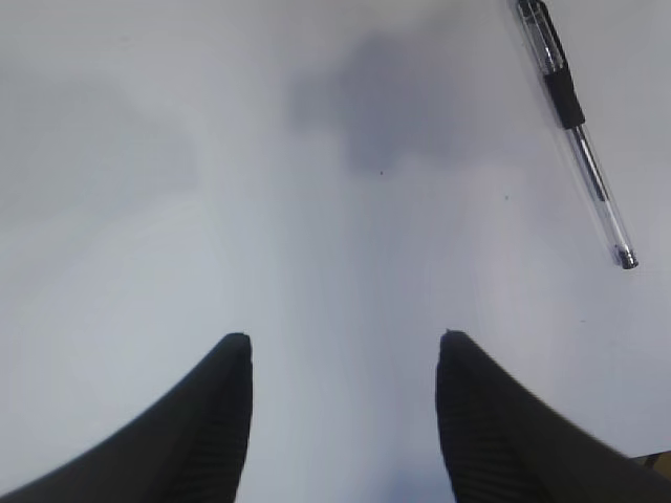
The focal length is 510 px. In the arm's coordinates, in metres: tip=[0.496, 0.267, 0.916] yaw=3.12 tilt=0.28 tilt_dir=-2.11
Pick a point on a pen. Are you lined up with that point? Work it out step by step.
Pen: at (539, 28)
Going straight down, the gripper lands at: (303, 262)
Gap right in the image ~ 0.117 m
Gap up in the image ~ 0.115 m
Image right, in the arm's axes = (cos(yaw), sin(yaw)) = (cos(3.12), sin(3.12)) = (-1.000, 0.022)
Image up, in the arm's axes = (-sin(yaw), cos(yaw)) = (-0.022, -1.000)
Move = gap right * image right + gap up * image up = 0.117 * (-1.000, 0.022) + 0.115 * (-0.022, -1.000) = (-0.120, -0.112) m
Goal = tip + move = (0.496, 0.267) + (-0.120, -0.112) = (0.376, 0.155) m
Length of the move = sqrt((-0.120)**2 + (-0.112)**2) = 0.164 m
Lined up (within 0.02 m)? 0.164 >= 0.02, so no
